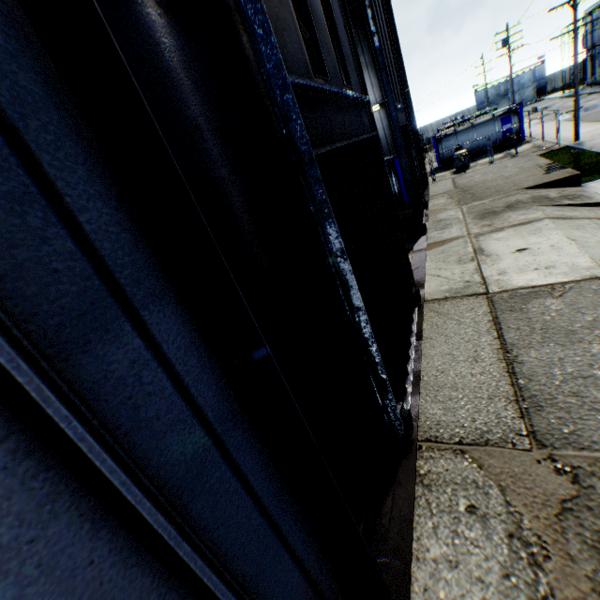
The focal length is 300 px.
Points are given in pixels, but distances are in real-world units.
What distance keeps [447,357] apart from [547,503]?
9.33 feet

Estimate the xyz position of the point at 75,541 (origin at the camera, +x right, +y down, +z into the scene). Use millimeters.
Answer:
(-823, 885, 1100)

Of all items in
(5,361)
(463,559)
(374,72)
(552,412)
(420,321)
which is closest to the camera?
(5,361)

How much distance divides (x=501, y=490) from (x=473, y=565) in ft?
3.07

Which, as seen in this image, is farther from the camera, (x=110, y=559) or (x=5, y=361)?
(x=110, y=559)

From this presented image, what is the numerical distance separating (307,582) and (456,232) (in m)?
12.3

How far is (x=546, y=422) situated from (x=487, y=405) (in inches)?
29.1

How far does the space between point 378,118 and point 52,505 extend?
23203mm

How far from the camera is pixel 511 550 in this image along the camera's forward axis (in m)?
3.19

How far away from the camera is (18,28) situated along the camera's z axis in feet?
3.93

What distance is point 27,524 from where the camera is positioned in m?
1.00

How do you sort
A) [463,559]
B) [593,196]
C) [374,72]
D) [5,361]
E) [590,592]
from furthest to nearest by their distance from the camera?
[374,72] → [593,196] → [463,559] → [590,592] → [5,361]

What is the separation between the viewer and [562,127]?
24828mm

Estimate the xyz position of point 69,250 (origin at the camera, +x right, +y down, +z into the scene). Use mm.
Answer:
(-946, -202, 1233)

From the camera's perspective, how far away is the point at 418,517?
12.4ft

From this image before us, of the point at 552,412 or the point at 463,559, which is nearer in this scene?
the point at 463,559

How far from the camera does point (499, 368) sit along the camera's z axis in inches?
209

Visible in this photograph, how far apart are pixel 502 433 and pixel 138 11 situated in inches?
244

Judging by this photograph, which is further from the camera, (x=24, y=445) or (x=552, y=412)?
(x=552, y=412)

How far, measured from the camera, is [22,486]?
3.29ft

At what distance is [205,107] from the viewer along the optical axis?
2.86 m

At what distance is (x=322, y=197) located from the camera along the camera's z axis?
3.25 m

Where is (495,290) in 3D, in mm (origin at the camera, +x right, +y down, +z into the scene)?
(4838, -244, 7426)
